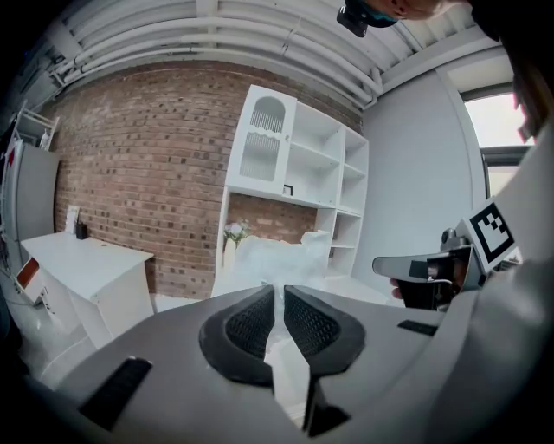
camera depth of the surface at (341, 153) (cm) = 80.1
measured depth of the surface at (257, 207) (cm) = 95.6
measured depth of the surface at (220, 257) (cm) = 71.2
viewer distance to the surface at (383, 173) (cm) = 102.6
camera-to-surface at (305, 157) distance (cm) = 83.0
